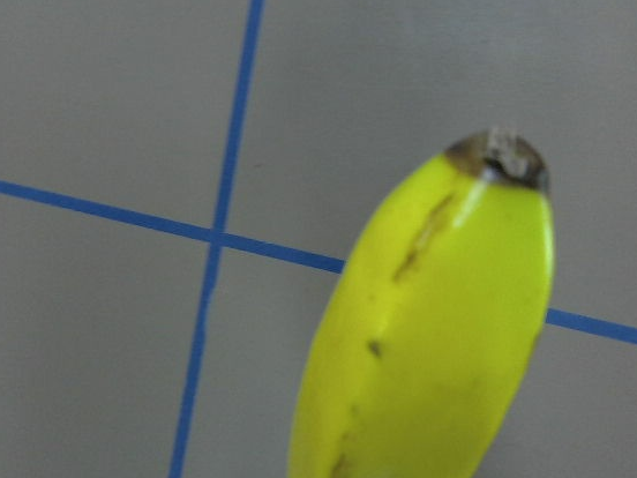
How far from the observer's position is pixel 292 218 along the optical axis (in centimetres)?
37.7

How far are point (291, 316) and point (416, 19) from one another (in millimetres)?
221

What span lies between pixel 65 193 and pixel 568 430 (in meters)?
0.40

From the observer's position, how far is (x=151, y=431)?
0.41 metres

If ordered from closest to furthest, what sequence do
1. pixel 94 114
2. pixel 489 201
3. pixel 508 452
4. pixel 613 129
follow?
pixel 489 201 → pixel 613 129 → pixel 508 452 → pixel 94 114

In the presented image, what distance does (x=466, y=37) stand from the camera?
0.35 meters

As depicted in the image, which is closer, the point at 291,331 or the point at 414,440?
the point at 414,440

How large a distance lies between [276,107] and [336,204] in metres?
0.08

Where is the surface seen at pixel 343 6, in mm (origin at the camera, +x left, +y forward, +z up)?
(-17, 358, 158)

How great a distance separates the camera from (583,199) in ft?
1.13

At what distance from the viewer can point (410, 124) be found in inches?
14.08

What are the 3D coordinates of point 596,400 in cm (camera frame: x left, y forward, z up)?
(-18.0, 35.3, -10.5)

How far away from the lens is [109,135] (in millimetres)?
395

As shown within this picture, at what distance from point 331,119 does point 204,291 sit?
155 mm

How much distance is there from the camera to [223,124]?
380 mm

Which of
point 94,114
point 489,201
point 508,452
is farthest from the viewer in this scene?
point 94,114

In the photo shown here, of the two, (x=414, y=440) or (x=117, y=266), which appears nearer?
(x=414, y=440)

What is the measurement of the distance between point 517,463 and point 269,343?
187 millimetres

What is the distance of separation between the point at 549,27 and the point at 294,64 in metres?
0.17

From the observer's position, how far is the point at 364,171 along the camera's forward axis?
365 millimetres

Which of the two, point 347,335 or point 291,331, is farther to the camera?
point 291,331

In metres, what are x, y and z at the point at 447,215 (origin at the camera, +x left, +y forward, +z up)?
(-0.026, 0.109, 0.005)

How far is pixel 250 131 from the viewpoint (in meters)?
0.38
